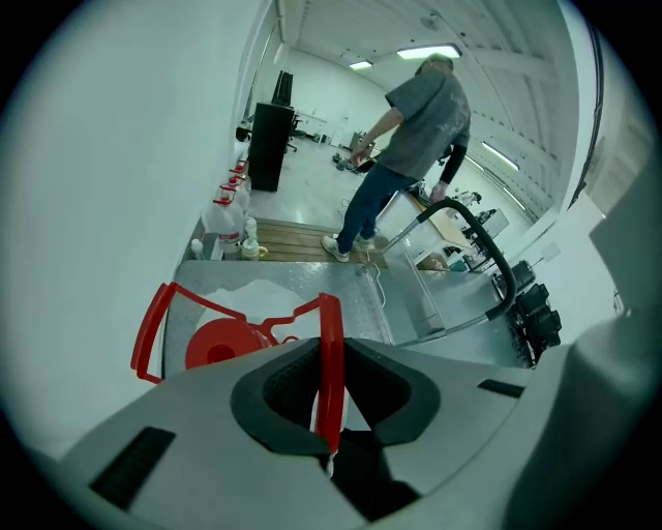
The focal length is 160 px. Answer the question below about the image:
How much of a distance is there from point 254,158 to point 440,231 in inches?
86.92

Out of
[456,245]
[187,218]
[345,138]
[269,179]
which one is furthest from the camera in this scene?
[345,138]

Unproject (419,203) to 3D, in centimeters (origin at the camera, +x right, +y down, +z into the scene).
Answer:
(110.6, -73.2, 167.8)

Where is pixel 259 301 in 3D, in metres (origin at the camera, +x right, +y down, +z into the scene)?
(-0.312, 0.173, 0.652)

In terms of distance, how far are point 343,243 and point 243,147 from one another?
77.78 inches

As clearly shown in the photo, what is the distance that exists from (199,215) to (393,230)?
2.63 meters

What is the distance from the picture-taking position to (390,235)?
89.34 inches

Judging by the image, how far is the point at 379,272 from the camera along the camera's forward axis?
4.341 feet

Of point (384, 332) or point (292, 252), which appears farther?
point (292, 252)

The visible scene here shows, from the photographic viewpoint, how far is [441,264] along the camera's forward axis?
2.00 m

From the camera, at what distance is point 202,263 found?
0.64m

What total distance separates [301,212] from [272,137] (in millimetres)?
946

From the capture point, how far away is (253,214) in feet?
5.18

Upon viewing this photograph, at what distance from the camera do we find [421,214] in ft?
2.05

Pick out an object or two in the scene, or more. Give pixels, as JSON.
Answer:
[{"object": "red cap", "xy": [218, 346]}, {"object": "red carry handle", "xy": [329, 342]}, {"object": "person", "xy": [414, 135]}]

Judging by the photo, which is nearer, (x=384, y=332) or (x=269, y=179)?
(x=384, y=332)

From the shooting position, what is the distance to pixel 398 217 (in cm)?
298.7

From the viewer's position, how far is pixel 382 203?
1.91 m
